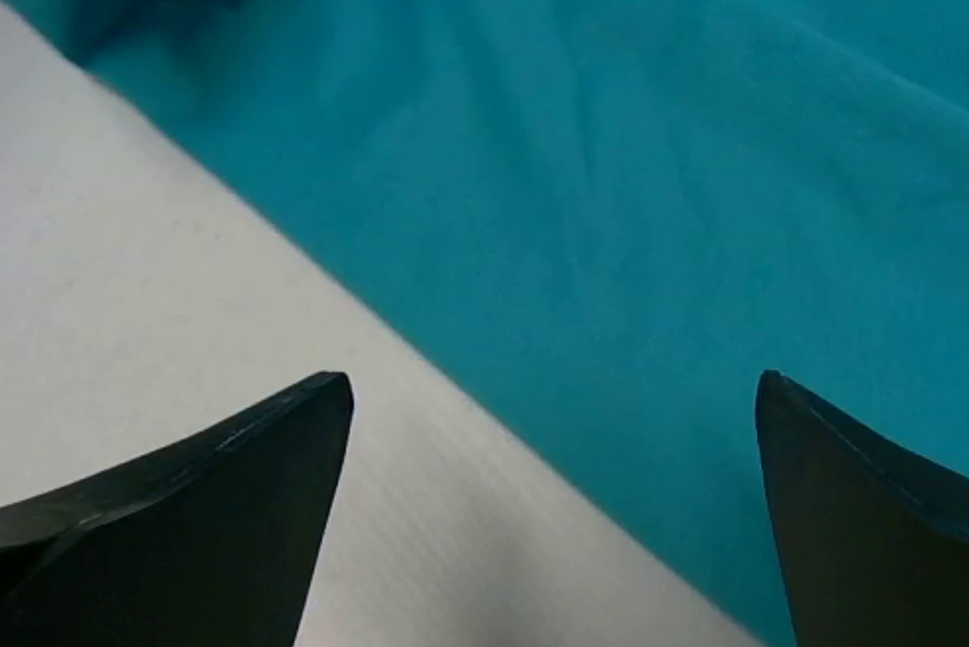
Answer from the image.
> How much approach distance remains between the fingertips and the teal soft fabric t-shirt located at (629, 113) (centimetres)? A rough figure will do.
12 cm
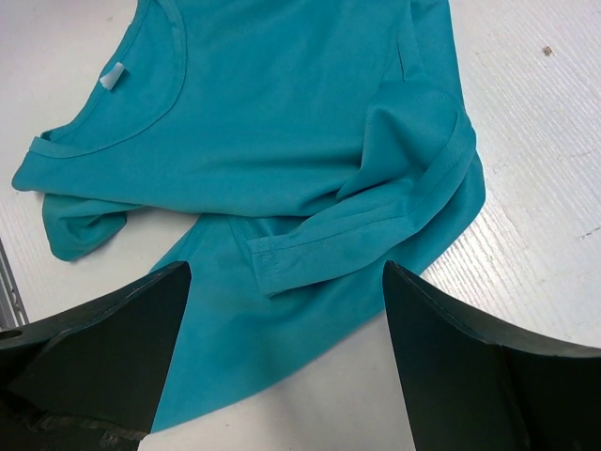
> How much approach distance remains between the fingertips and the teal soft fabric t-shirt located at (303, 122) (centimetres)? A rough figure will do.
17 cm
